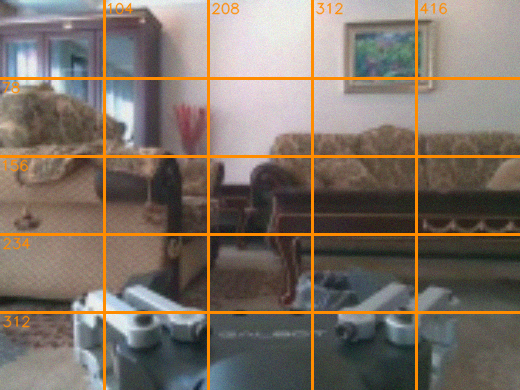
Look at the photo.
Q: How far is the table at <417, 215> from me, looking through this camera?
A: 1.62 m
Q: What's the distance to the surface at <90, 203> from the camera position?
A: 1.45 m
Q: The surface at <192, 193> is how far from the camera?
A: 2.22 m
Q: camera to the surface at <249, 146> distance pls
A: 3.75 m
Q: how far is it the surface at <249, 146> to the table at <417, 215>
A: 2.32 m
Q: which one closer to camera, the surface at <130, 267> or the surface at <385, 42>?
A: the surface at <130, 267>
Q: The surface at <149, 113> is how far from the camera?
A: 3.55 m
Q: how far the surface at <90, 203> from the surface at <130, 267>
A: 0.29 m
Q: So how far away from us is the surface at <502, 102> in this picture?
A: 3.51 m
